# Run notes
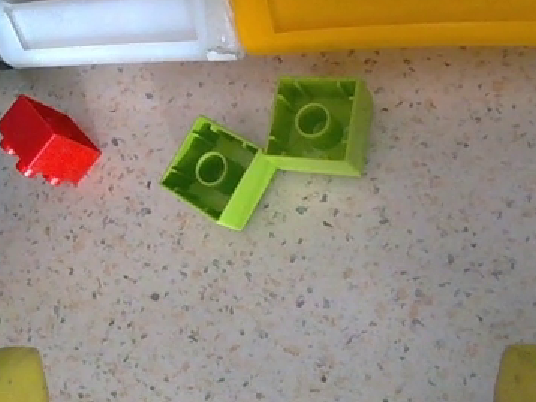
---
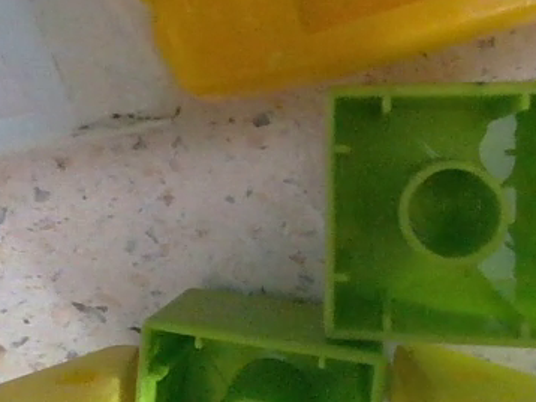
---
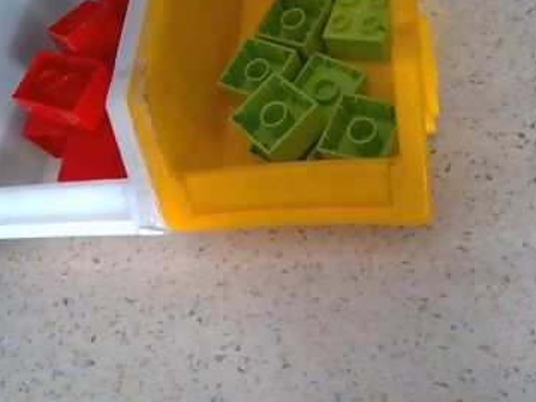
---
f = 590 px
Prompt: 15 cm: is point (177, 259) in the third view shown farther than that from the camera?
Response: yes

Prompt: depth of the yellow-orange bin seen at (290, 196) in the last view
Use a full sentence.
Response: Along the camera's viewing axis, the yellow-orange bin seen at (290, 196) in the last view is 24.8 cm out.

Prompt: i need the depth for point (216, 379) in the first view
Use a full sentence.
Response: Along the camera's viewing axis, point (216, 379) in the first view is 22.5 cm out.

